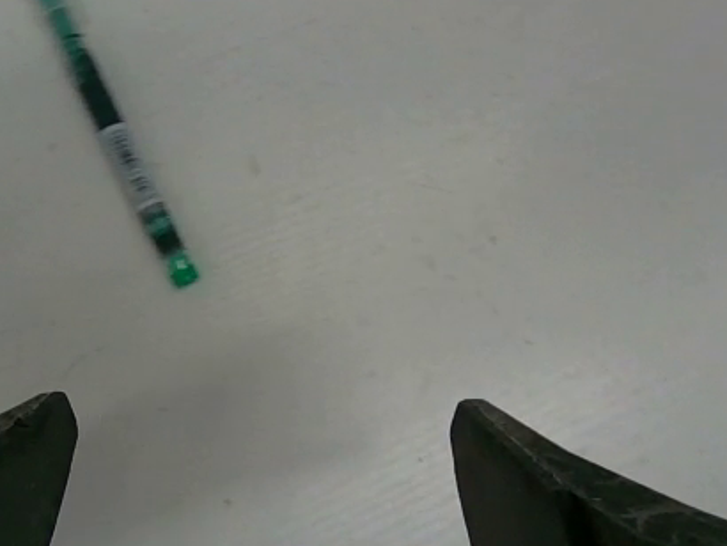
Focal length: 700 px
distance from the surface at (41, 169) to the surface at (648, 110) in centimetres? Straight line: 21.8 cm.
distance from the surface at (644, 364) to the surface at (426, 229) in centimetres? Straight line: 9.4 cm.
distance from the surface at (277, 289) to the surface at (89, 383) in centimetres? Straight line: 7.3 cm.
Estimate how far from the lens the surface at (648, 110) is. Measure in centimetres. It's roughly 27.1 cm from the lens.
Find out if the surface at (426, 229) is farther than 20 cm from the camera yes
